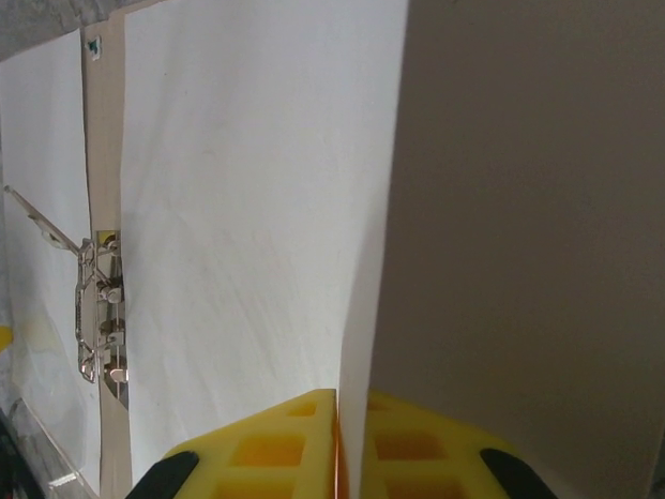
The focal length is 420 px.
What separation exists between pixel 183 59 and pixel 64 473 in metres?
0.354

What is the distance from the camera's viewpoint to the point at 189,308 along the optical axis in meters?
0.183

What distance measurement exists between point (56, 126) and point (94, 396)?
182 mm

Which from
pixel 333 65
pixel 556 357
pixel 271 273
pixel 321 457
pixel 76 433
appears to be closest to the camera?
pixel 321 457

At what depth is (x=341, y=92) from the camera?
118 mm

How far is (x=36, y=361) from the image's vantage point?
36.7 centimetres

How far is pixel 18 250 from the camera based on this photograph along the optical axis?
0.374 m

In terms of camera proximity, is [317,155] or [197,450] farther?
[317,155]

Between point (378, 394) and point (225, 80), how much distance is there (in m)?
0.123

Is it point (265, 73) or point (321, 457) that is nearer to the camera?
point (321, 457)

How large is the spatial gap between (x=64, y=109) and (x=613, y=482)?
31.8cm

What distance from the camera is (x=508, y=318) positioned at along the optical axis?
9.1 centimetres

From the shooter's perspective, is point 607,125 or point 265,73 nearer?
point 607,125

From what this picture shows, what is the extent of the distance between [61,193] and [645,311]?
1.056 feet

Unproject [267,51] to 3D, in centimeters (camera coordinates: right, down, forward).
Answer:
(-2.1, -6.5, 13.6)

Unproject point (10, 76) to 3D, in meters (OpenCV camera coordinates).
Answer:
(-0.264, -0.142, 0.340)

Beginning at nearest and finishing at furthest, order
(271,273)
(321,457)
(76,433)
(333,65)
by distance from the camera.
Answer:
(321,457), (333,65), (271,273), (76,433)

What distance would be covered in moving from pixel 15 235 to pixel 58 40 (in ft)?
0.662

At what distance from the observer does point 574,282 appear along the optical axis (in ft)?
0.272

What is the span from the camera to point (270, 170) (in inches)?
5.53

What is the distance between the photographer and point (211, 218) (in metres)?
0.166

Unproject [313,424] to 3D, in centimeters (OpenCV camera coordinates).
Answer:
(-0.3, 3.0, 7.2)

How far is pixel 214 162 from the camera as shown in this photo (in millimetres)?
160
